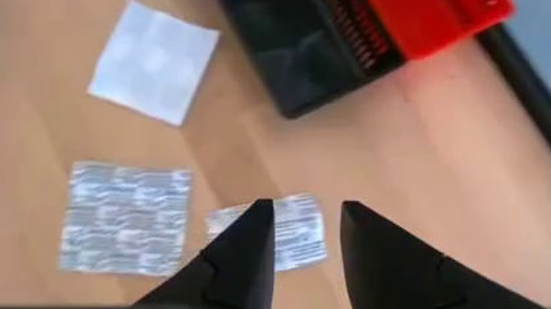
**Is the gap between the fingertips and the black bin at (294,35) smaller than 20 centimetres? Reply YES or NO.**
NO

